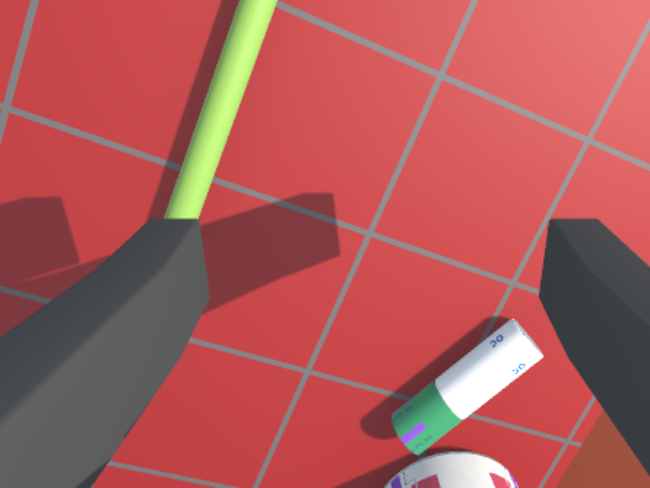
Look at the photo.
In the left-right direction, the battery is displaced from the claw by 2.7 cm to the right.
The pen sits 6.5 cm from the gripper's fingertips.
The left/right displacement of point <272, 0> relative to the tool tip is 2.4 cm to the left.
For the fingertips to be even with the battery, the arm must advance 3.4 cm.
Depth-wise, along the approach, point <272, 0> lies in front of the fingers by 4.2 cm.
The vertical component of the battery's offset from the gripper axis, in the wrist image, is 6.4 cm down.
